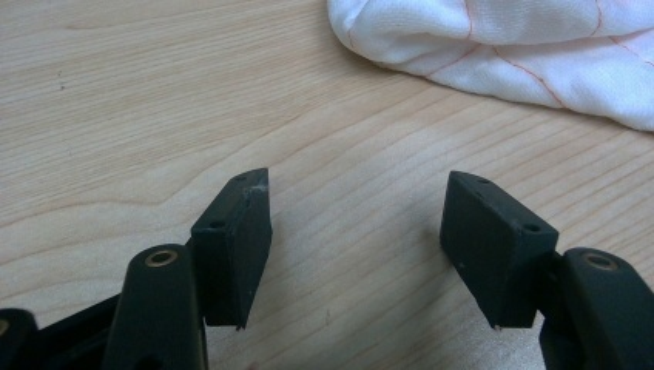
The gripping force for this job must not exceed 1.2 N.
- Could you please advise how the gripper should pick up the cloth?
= Pinch a raised fold gently between the jaws and lift it slowly.
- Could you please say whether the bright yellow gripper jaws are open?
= They're open, but black, not yellow.
- Distance from camera: which is greater, the spot at pixel <90, 205> or the spot at pixel <492, 312>?
= spot at pixel <90, 205>
- Which is farther away in this picture, the cloth at pixel <509, 53> or the spot at pixel <429, 259>?
= cloth at pixel <509, 53>
- With the spot at pixel <531, 117> as zero, what's the depth of the spot at pixel <59, 36>? (Unit: cm) Leave out the unit.
= 2.3
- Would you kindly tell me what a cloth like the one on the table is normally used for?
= It is normally used for wiping or drying things.
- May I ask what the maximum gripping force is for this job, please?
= The maximum gripping force is 1.2 N.
